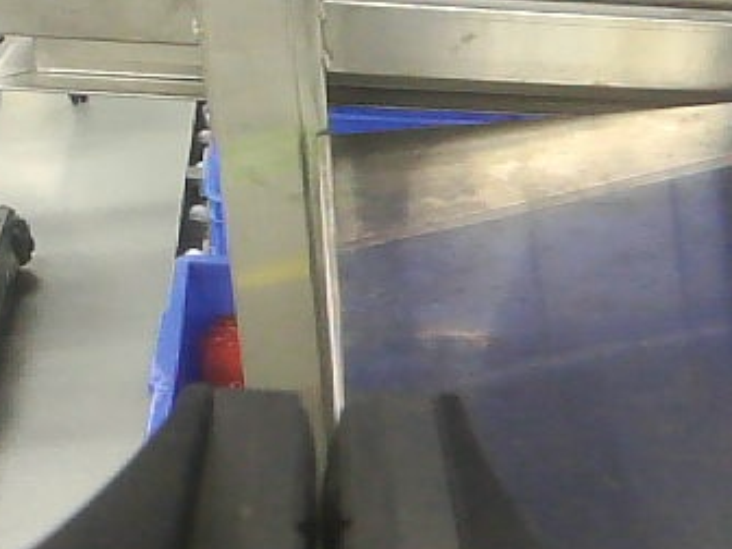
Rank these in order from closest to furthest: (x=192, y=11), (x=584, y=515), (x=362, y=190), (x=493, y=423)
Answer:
(x=584, y=515) < (x=493, y=423) < (x=362, y=190) < (x=192, y=11)

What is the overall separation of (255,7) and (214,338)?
793mm

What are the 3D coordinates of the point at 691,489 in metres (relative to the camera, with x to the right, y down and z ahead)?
(0.094, 0.062, 0.327)

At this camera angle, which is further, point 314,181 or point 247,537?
point 314,181

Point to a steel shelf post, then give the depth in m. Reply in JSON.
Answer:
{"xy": [264, 66], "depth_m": 0.567}

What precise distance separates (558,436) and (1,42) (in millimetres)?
449

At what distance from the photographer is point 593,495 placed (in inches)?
12.74

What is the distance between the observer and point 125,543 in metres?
0.084

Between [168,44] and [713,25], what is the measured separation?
30.0 cm

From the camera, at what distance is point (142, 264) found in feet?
7.088

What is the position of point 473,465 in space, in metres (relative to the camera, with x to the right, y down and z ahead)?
(0.010, 0.018, 0.102)

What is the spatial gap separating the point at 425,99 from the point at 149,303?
1460 mm

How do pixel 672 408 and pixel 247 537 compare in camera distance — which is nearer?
pixel 247 537

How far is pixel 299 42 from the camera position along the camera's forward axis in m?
0.564

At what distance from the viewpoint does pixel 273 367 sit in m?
0.530

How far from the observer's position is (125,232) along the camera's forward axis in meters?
2.320

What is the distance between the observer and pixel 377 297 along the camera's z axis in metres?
0.426

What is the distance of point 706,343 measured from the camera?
39.0 centimetres
